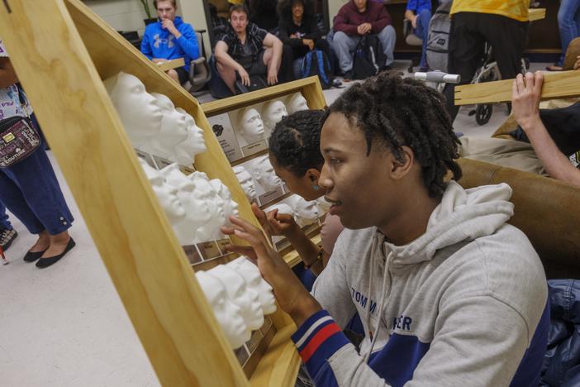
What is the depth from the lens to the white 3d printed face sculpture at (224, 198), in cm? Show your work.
Opposite edges: (211, 179), (225, 223)
Physical span across the line of sight ≈ 10.0 cm
Apparent span = √((225 − 211)² + (223 − 179)²) = 46 px
Focal length ≈ 430 px
Distance = focal length × physical span / apparent span = 430 × 10.0 / 46 = 93.5 cm
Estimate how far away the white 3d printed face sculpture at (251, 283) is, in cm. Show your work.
Opposite edges: (235, 259), (275, 311)
Physical span across the line of sight ≈ 11.6 cm
Apparent span = √((275 − 235)² + (311 − 259)²) = 66 px
Distance = focal length × physical span / apparent span = 430 × 11.6 / 66 = 75.6 cm
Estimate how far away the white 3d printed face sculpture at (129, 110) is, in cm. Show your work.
Opposite edges: (119, 72), (152, 137)
Physical span across the line of sight ≈ 12.8 cm
Apparent span = √((152 − 119)² + (137 − 72)²) = 73 px
Distance = focal length × physical span / apparent span = 430 × 12.8 / 73 = 75.4 cm
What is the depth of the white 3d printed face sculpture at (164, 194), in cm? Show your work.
Opposite edges: (140, 157), (174, 224)
Physical span across the line of sight ≈ 11.2 cm
Apparent span = √((174 − 140)² + (224 − 157)²) = 75 px
Distance = focal length × physical span / apparent span = 430 × 11.2 / 75 = 64.2 cm
